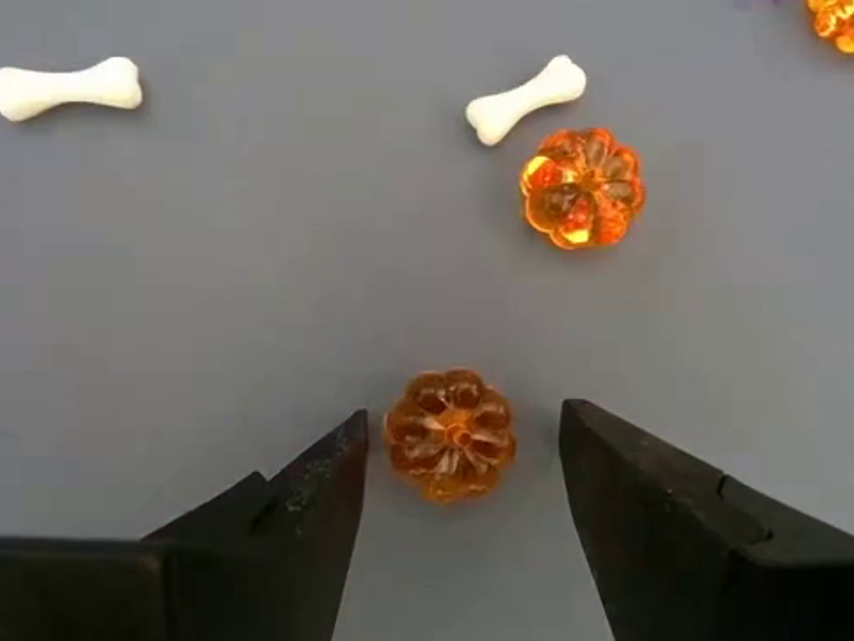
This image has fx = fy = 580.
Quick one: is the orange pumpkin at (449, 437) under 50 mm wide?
yes
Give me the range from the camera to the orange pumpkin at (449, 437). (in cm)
roughly 10.0 cm
